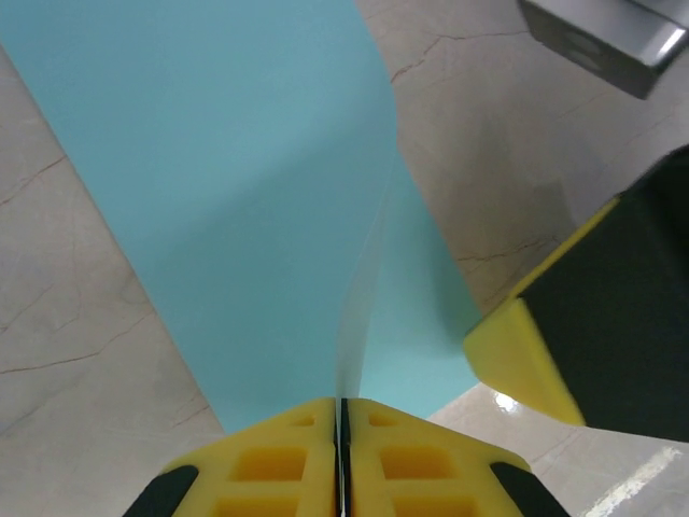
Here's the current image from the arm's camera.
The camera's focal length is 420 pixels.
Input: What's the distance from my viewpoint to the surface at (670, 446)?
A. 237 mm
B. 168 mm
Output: B
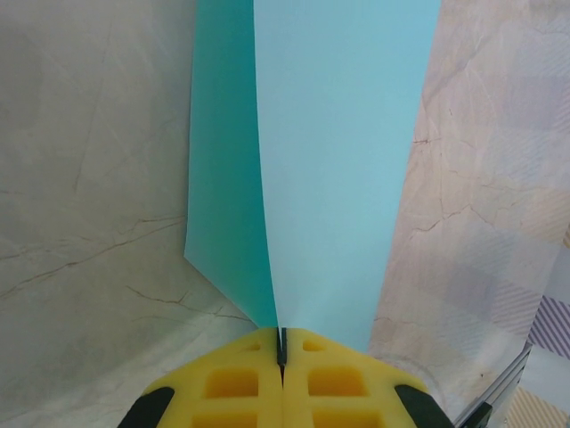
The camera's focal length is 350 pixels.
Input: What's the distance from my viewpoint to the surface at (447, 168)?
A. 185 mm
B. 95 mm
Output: A
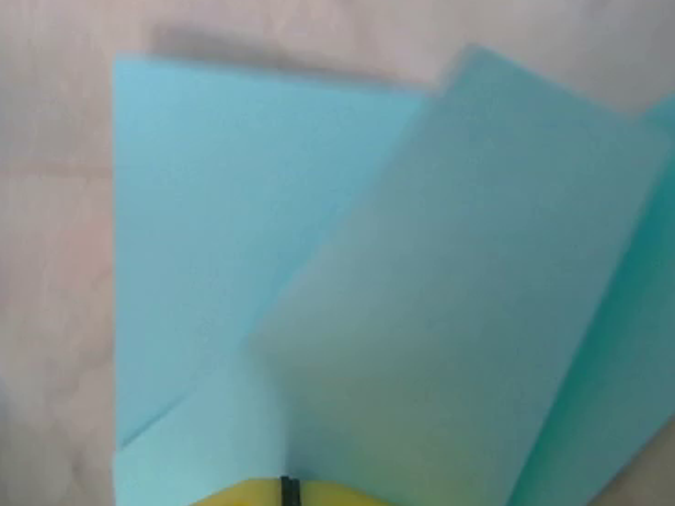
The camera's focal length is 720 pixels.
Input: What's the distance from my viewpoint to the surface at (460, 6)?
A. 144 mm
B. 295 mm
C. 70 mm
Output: C
